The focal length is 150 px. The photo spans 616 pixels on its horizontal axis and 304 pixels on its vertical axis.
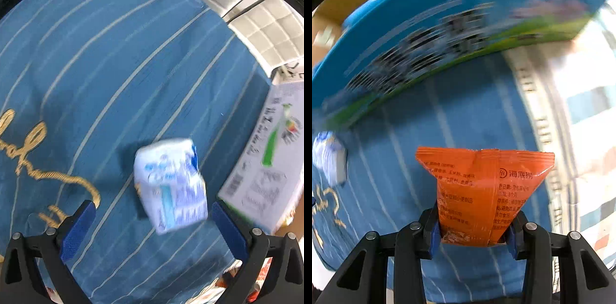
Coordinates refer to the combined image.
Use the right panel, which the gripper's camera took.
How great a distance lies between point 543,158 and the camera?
6.8 cm

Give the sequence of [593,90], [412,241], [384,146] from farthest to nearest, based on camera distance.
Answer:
[384,146], [593,90], [412,241]

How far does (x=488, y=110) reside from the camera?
0.141m

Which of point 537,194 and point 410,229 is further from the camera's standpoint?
point 537,194

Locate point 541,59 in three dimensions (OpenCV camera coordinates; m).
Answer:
(0.077, -0.097, 0.119)

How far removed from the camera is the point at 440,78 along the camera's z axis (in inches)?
5.65

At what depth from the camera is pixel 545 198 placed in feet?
0.461

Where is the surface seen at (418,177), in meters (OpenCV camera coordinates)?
(-0.052, 0.028, 0.166)

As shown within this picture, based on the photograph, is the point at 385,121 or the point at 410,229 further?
the point at 385,121

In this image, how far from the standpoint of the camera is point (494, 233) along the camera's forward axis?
0.075m

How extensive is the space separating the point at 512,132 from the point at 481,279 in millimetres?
228

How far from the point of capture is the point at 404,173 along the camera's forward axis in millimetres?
170

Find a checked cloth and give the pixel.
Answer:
(609, 138)

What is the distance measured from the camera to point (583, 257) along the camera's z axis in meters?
0.043

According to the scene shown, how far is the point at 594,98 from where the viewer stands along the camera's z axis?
0.370ft

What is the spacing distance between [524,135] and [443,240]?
0.115 meters

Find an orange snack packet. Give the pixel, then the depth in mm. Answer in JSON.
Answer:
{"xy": [486, 188], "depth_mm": 67}

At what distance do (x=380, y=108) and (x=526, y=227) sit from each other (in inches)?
7.46

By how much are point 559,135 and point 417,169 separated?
0.512 feet

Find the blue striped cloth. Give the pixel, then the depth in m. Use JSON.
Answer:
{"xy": [473, 113], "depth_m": 0.144}
